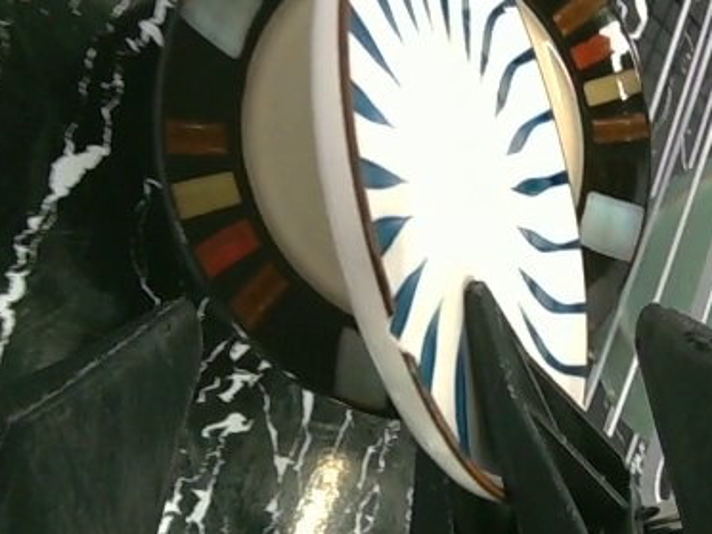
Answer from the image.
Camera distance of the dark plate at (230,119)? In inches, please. About 10.4 in
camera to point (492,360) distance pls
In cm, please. About 21.2 cm
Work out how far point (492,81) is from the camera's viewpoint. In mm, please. About 275 mm
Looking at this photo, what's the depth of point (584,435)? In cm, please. About 23.0 cm
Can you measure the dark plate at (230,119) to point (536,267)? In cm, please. About 12.5 cm
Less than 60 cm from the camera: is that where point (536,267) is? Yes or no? Yes
